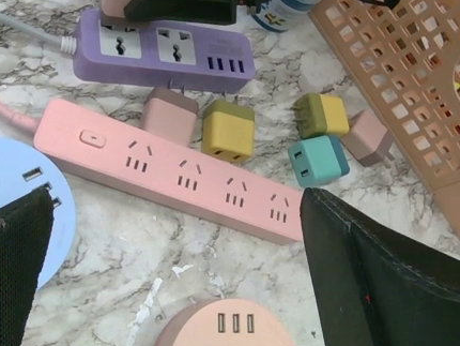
If this photo were printed on clear film and viewed from the back, would the purple power strip at pixel (177, 55) be on the left or right of the pink power strip at pixel (98, 148)?
A. right
B. left
B.
Would moving the pink power strip at pixel (98, 148) a bit to the right, as the camera sees it, bring it sideways closer to the purple power strip at pixel (177, 55)?
A. yes
B. no
A.
With y pointing up, when moving the mouse from the pink power strip at pixel (98, 148) to the purple power strip at pixel (177, 55), is the vertical offset positive or negative?
A. positive
B. negative
A.
